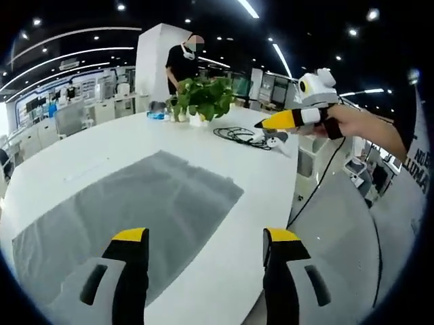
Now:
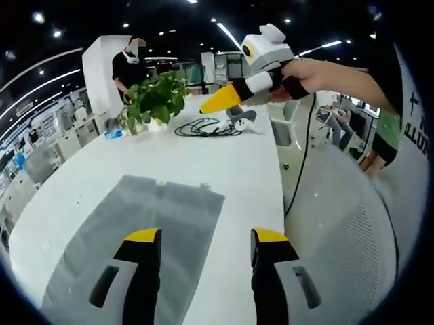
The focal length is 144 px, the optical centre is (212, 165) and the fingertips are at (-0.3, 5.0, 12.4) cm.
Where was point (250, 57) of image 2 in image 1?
[304, 93]
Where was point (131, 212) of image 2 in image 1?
[160, 178]
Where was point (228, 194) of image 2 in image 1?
[247, 191]
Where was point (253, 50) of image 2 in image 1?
[308, 87]
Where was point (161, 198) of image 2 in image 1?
[191, 176]
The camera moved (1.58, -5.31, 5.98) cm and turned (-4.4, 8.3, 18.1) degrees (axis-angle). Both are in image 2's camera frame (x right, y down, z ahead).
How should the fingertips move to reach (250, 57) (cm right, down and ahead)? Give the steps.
Match in image 1: (304, 93)
Lens distortion: too large to triangulate
Depth by eye ≈ 18.3 cm
Right of the camera ≈ 6.3 cm
Down from the camera ≈ -17.7 cm
From the fingertips = (right, down, depth) - fingertips = (6.3, -17.7, 18.3) - (-0.3, 5.0, 12.4) = (6.6, -22.7, 5.9) cm
Between the fingers? no
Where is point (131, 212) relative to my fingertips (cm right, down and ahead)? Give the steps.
Match in image 1: (160, 178)
Lens distortion: too large to triangulate
Depth by eye ≈ 29.9 cm
Right of the camera ≈ -19.6 cm
Down from the camera ≈ 11.5 cm
From the fingertips = (right, down, depth) - fingertips = (-19.6, 11.5, 29.9) - (-0.3, 5.0, 12.4) = (-19.3, 6.5, 17.5) cm
Between the fingers? no
